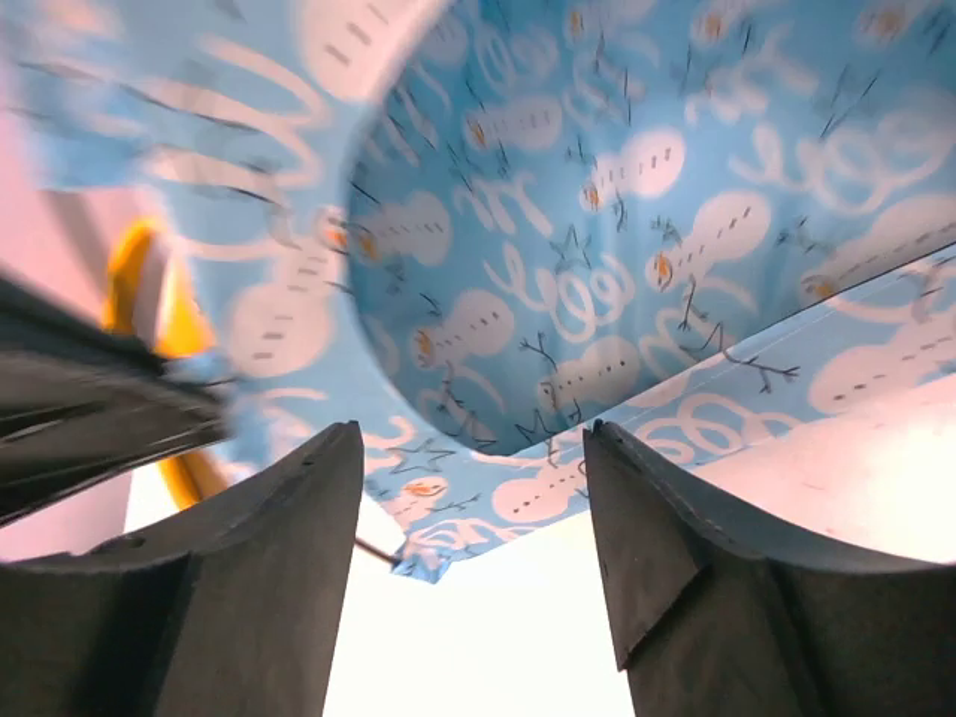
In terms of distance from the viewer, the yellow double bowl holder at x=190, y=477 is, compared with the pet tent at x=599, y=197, farther.
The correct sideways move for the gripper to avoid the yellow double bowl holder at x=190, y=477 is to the right.
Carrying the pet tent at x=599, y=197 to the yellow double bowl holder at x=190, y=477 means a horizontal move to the left in the frame.
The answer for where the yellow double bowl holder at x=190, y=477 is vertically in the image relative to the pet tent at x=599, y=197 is down.
